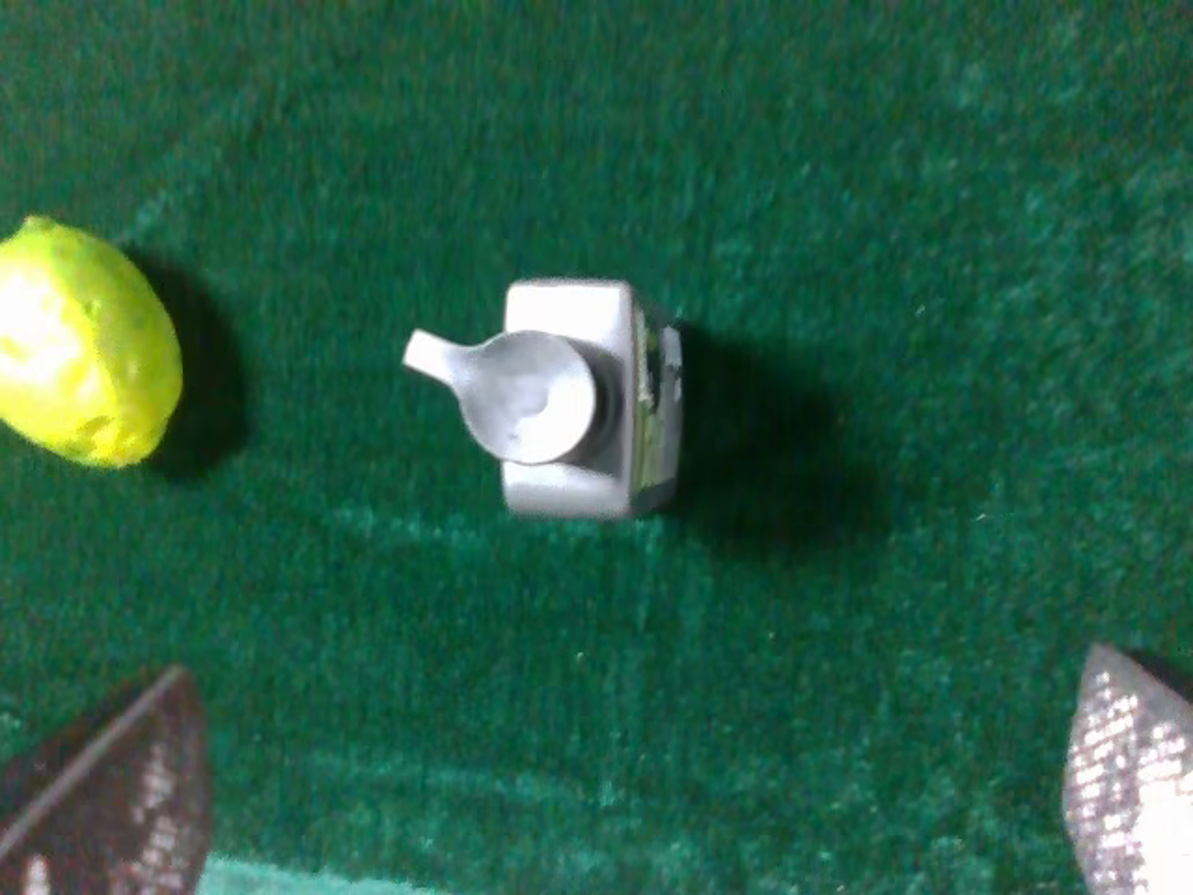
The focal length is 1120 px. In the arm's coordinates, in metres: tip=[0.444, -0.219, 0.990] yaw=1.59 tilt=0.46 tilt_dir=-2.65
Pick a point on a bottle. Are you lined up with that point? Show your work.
Bottle: pixel (575, 396)
Spot straight below the gripper: (777, 554)
Gap right in the image ~ -0.037 m
Gap up in the image ~ 0.046 m
Image right, in the arm's axes = (cos(yaw), sin(yaw)) = (cos(1.59), sin(1.59)) = (-0.019, 1.000)
Image up, in the arm's axes = (-sin(yaw), cos(yaw)) = (-1.000, -0.019)
Move = gap right * image right + gap up * image up = -0.037 * (-0.019, 1.000) + 0.046 * (-1.000, -0.019) = (-0.045, -0.038) m
Goal = tip + move = (0.444, -0.219) + (-0.045, -0.038) = (0.399, -0.257) m
Length of the move = sqrt((-0.045)**2 + (-0.038)**2) = 0.059 m
Lined up (within 0.02 m)? 0.059 >= 0.02, so no
